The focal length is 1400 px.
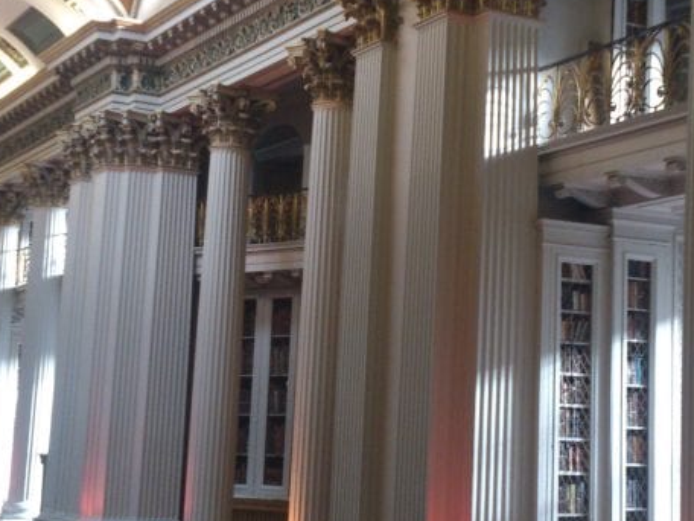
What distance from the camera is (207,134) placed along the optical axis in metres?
18.1

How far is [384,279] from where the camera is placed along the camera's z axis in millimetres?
12325

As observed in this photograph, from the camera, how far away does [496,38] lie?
37.9 ft

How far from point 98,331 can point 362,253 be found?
7.56m

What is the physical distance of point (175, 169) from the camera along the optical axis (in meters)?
19.3

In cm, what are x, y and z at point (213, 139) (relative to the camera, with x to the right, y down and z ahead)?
(-167, -153, 1777)

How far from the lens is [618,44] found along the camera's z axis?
11.3m

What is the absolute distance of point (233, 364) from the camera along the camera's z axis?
17366mm

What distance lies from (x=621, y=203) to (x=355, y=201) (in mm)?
2498

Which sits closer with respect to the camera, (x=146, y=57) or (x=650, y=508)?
(x=650, y=508)

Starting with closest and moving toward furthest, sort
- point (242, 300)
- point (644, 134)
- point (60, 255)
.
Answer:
point (644, 134) < point (242, 300) < point (60, 255)

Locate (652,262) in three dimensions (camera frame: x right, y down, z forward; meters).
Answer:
(2.62, 0.02, 11.88)

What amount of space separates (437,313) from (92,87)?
1054 centimetres

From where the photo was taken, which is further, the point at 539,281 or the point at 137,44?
the point at 137,44

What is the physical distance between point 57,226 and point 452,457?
12749 mm

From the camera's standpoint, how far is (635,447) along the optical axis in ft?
38.4

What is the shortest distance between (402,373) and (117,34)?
9.20m

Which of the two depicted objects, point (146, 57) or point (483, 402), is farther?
point (146, 57)

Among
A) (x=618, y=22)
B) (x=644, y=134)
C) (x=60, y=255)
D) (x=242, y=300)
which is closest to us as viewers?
(x=644, y=134)

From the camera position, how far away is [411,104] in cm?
1211

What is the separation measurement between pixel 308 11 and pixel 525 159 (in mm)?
4622

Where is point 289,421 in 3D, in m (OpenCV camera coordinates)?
(-0.75, 2.12, 18.68)

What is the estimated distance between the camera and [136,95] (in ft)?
63.7
